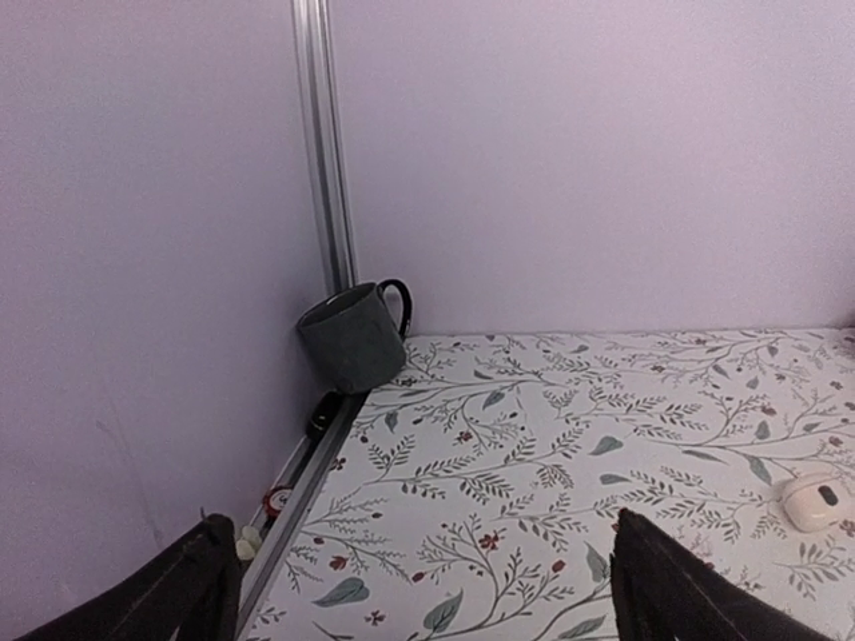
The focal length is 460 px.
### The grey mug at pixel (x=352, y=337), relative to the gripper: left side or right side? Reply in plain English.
Horizontally, the grey mug at pixel (x=352, y=337) is offset from the gripper to the left.

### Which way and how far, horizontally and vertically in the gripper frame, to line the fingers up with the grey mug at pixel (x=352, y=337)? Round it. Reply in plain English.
In gripper coordinates, pointing the fingers straight at the grey mug at pixel (x=352, y=337) calls for a shift of 0.07 m left and 0.12 m down.

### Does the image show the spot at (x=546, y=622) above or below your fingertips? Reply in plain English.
In the image, the spot at (x=546, y=622) is below the fingertips.

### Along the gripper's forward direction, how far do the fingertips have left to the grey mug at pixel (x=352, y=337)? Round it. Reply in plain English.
Only counting the approach direction, the grey mug at pixel (x=352, y=337) is forward of the fingertip plane by 0.32 m.

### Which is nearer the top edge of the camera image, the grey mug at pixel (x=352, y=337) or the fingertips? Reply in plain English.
The grey mug at pixel (x=352, y=337) is nearer the top of the camera image than the fingertips.

